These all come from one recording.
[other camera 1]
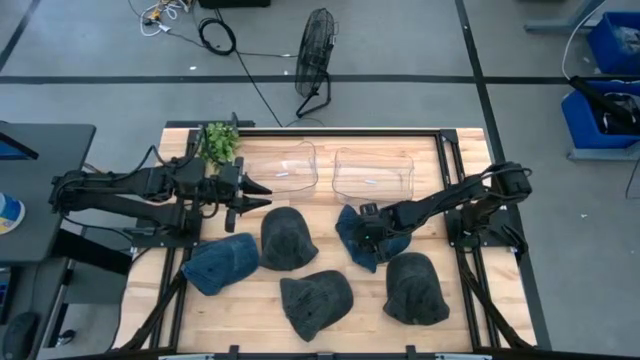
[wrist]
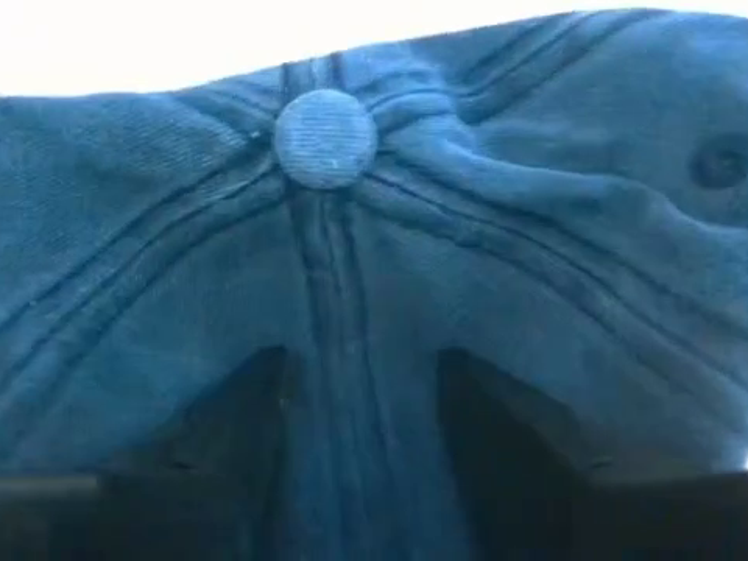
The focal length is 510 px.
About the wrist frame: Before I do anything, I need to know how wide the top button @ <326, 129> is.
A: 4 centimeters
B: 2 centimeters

B

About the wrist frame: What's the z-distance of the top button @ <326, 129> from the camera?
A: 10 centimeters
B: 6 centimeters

A

